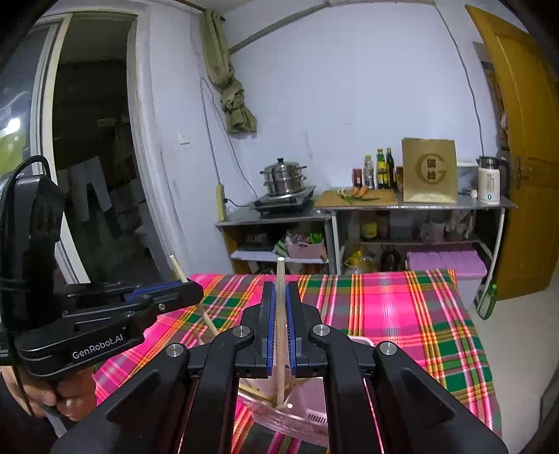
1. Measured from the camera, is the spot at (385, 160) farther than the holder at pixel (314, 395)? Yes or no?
Yes
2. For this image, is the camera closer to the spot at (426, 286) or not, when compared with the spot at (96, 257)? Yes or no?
Yes
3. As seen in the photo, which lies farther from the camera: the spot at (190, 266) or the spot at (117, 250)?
spot at (117, 250)
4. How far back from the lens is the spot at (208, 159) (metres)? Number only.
1.28
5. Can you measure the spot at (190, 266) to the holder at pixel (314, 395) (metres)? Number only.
1.18
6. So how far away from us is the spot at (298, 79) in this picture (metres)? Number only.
1.23
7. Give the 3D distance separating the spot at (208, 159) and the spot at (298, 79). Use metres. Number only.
0.86
